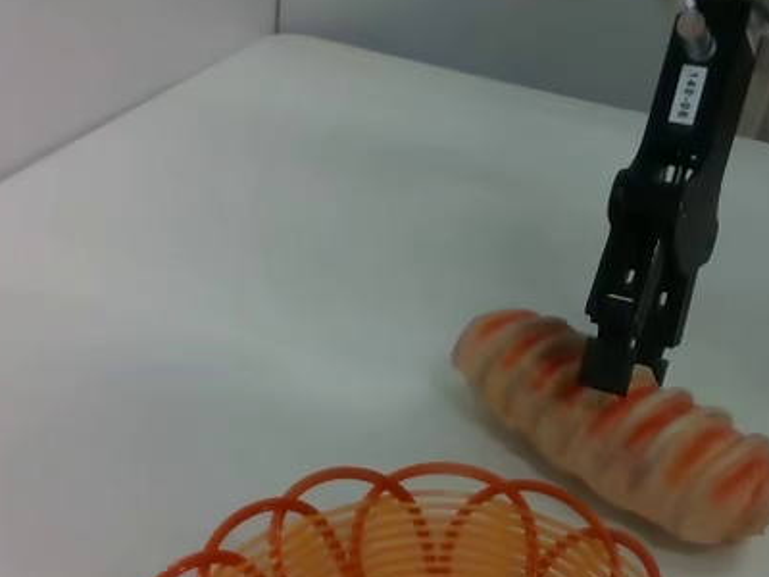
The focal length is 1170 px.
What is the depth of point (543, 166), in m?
0.730
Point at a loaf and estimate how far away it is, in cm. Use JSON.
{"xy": [668, 452], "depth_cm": 42.2}
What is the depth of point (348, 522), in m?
0.361
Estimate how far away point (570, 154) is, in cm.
75.1
